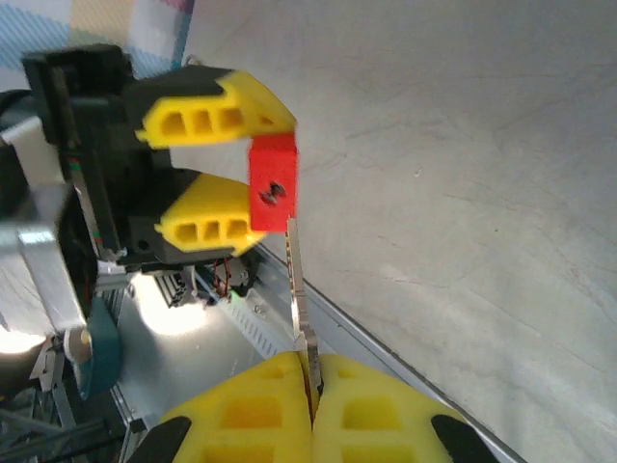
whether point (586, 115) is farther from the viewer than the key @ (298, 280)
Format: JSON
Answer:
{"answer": true}
